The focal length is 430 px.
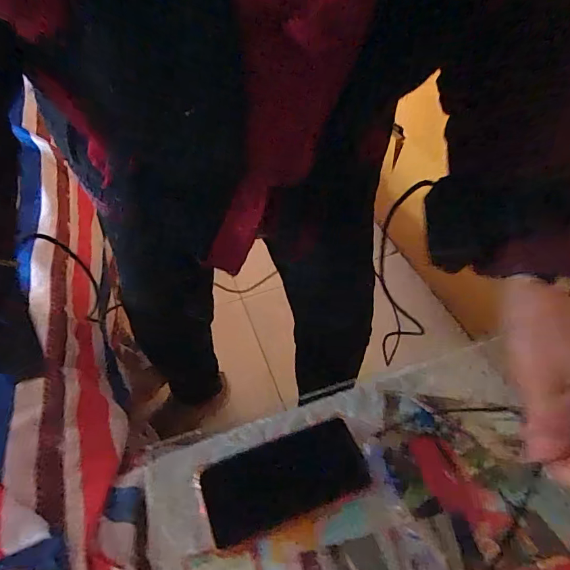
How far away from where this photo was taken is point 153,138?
397 mm

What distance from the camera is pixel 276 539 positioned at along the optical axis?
0.375 meters

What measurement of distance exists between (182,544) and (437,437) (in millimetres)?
259

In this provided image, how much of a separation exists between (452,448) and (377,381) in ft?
0.321

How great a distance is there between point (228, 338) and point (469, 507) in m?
0.672

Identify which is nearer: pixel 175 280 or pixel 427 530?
pixel 427 530

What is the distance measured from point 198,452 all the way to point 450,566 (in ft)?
0.789

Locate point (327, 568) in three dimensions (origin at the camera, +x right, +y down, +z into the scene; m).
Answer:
(0.036, 0.238, 0.363)

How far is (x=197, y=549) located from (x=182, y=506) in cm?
3.9

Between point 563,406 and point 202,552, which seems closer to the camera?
point 563,406

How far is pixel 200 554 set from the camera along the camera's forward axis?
372mm

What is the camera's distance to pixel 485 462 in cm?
41.2

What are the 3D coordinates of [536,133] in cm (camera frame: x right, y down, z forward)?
(16.6, -10.0, 28.4)

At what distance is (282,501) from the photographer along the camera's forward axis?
39.9cm

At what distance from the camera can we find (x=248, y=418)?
0.929 metres

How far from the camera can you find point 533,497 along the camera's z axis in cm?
38.4

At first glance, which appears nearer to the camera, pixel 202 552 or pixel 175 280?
pixel 202 552

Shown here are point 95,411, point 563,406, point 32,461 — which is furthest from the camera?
point 95,411

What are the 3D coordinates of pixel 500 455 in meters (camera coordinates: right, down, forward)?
(0.206, 0.163, 0.413)

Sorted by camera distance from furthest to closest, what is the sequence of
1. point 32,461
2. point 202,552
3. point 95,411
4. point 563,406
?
1. point 95,411
2. point 32,461
3. point 202,552
4. point 563,406

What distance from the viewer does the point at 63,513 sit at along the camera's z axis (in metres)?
0.390

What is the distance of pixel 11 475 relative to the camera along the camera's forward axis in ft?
1.297

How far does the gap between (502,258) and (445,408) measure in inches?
8.58
